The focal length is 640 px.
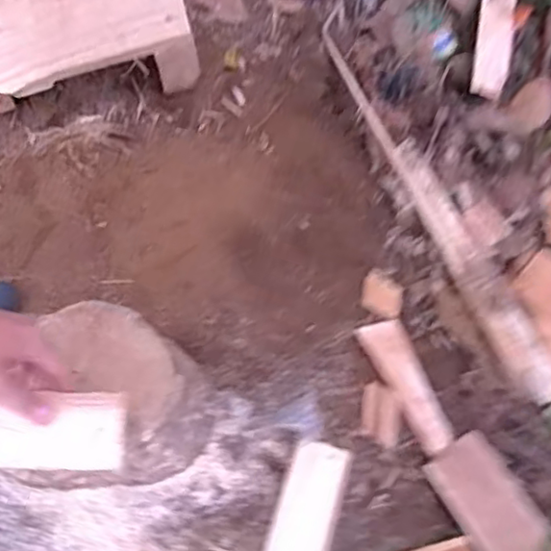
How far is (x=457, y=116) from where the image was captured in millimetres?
1210

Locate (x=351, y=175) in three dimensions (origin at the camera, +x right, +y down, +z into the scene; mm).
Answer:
(122, -165, 1069)

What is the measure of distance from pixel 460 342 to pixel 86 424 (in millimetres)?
642

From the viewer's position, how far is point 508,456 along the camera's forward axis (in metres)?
0.920

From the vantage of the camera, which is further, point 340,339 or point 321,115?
point 321,115

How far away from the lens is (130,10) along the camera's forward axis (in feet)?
2.980

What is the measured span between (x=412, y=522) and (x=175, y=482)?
0.297m

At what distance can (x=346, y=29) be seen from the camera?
1178 mm

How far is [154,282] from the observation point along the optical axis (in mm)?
903

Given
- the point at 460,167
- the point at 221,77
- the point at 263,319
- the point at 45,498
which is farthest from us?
the point at 460,167

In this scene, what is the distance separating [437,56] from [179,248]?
2.116 feet

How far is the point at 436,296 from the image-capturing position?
103.3cm

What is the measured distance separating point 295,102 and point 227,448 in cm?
57.9

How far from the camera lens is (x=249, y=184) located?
97.0 centimetres

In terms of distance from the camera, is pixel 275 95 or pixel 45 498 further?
pixel 275 95

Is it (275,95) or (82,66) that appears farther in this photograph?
(275,95)

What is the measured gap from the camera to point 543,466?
0.965 metres

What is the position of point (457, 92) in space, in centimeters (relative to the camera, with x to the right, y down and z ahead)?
(32.9, -33.6, 121.2)

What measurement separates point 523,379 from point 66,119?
2.682ft

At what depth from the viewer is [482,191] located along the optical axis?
117.7 cm

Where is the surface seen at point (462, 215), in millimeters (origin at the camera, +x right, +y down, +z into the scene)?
(317, -103, 1140)

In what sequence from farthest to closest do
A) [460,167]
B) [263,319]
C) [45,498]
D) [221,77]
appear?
1. [460,167]
2. [221,77]
3. [263,319]
4. [45,498]

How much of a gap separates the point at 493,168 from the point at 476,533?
649mm
